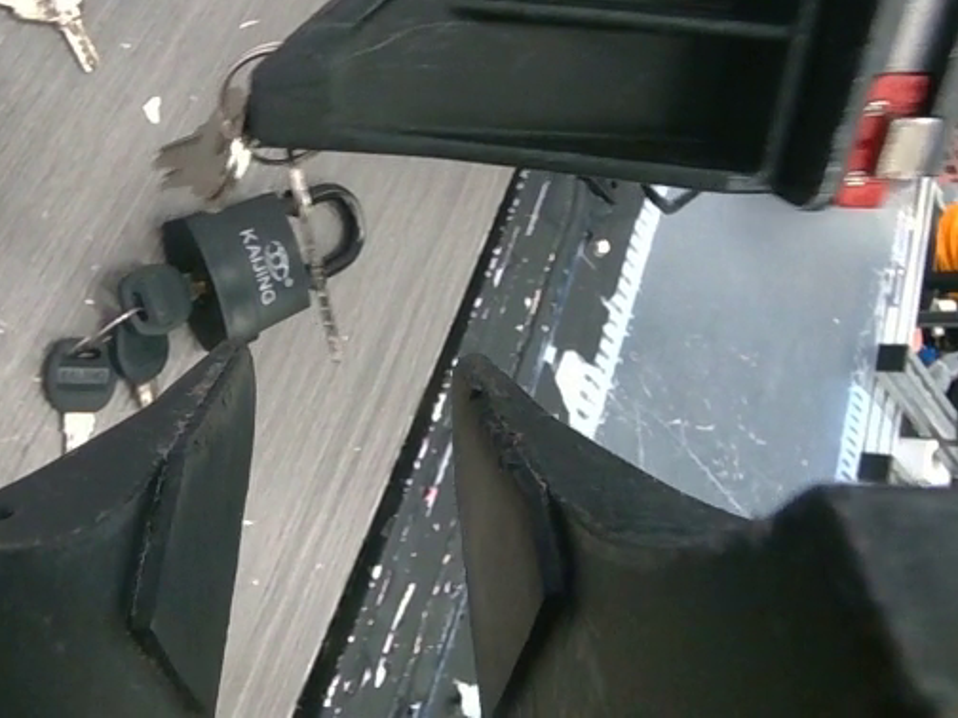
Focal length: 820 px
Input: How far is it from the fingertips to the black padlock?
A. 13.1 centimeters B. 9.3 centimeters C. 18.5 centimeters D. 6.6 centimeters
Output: C.
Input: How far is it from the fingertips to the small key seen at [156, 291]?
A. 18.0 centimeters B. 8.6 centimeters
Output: A.
